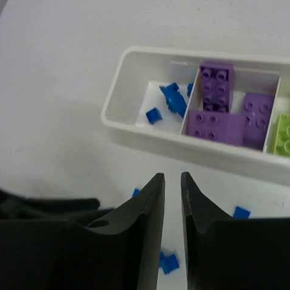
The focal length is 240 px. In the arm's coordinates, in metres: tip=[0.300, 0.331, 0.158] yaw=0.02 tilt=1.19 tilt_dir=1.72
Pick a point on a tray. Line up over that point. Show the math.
Tray: at (168, 136)
Going straight down, the gripper lands at: (211, 196)
Gap right in the picture ≈ -0.028 m
Gap up in the picture ≈ 0.053 m
Picture right, in the arm's axes = (cos(yaw), sin(yaw)) = (cos(0.02), sin(0.02)) = (1.000, 0.020)
Picture up, in the arm's axes = (-sin(yaw), cos(yaw)) = (-0.020, 1.000)
Move = gap right × picture right + gap up × picture up = -0.028 × (1.000, 0.020) + 0.053 × (-0.020, 1.000) = (-0.029, 0.052) m
Target = tip + move = (0.300, 0.331) + (-0.029, 0.052) = (0.271, 0.383) m
Distance to move = √((-0.029)² + 0.052²) = 0.060 m
Lined up before moving (within 0.02 m)? 0.060 ≥ 0.02, so no
